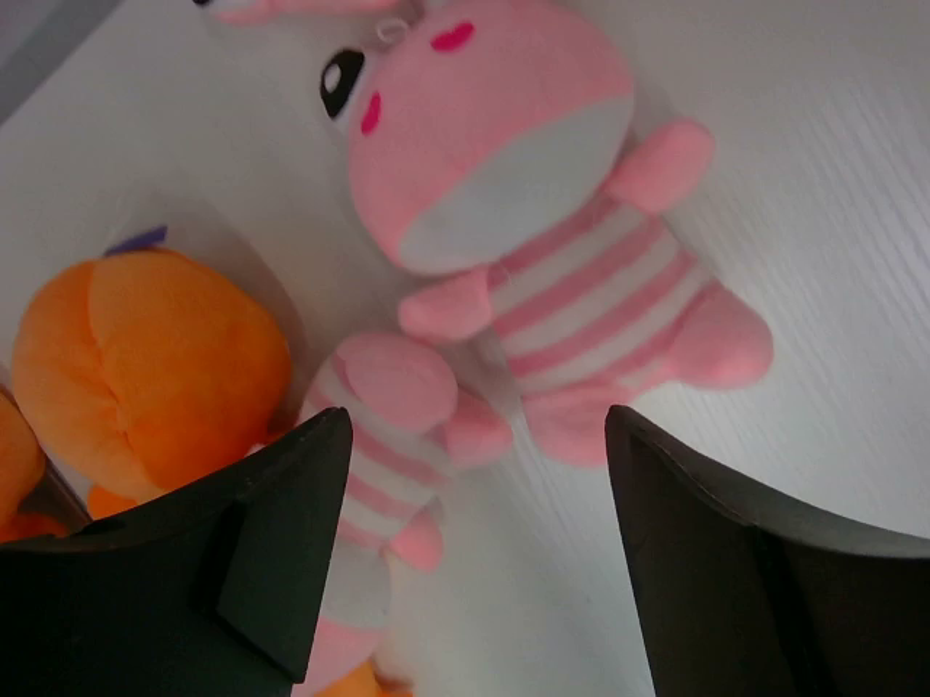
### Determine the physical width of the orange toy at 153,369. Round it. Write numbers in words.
Eleven centimetres.

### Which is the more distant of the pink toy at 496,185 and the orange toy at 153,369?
The orange toy.

